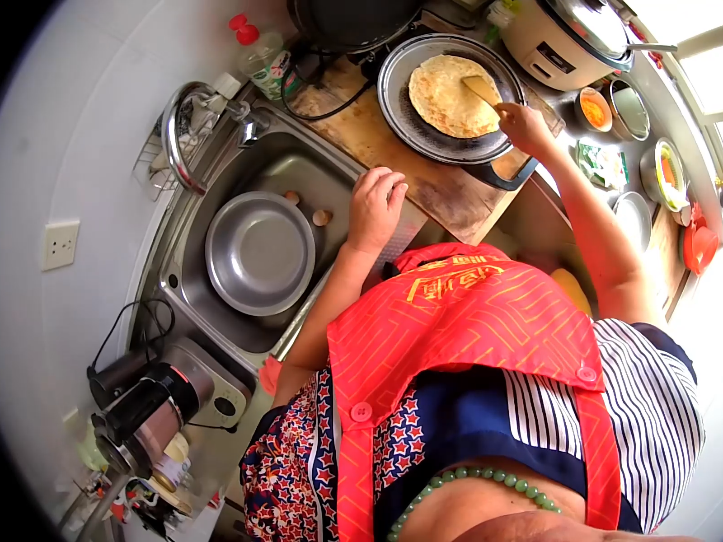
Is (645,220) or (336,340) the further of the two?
(645,220)

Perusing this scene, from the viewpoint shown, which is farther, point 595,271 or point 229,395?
point 229,395

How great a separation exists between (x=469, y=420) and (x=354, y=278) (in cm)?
28.0

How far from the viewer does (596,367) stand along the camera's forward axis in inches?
5.55

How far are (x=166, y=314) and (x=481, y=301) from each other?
808 mm

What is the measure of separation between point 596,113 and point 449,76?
17.37 inches

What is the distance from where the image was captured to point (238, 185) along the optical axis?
0.69 m

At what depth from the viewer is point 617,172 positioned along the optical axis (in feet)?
1.53

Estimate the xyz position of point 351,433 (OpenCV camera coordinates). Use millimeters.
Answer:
(-10, 116, 175)

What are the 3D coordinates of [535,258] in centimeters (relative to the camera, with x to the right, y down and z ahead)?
(104.9, -7.9, 144.6)

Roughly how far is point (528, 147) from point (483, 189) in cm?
20.2

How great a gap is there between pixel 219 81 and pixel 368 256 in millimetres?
380

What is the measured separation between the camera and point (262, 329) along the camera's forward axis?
0.77m

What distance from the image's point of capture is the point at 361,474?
0.486 ft

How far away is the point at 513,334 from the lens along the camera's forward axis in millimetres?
160

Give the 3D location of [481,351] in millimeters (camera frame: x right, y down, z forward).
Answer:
(70, 48, 148)

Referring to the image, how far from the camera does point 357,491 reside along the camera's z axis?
0.14 meters

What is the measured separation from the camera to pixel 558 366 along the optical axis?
0.14 metres

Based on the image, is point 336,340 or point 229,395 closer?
point 336,340

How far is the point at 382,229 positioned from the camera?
39.0cm

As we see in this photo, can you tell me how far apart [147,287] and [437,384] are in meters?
0.80
